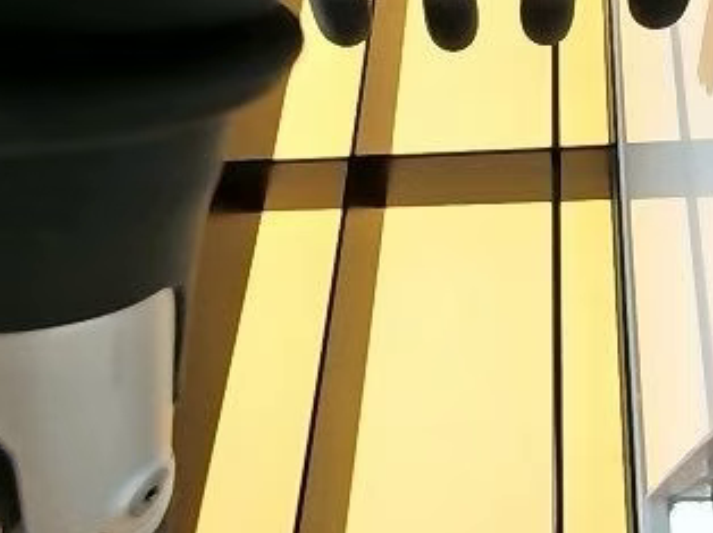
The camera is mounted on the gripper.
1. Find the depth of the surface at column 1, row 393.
That's 6.6 cm.
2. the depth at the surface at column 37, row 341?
6.4 cm from the camera.
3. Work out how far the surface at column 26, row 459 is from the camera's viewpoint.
I'd say 7.1 cm.
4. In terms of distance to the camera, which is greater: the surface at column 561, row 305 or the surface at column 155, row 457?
The surface at column 561, row 305, by depth.
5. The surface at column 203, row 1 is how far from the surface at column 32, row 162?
They're about 1.7 cm apart.
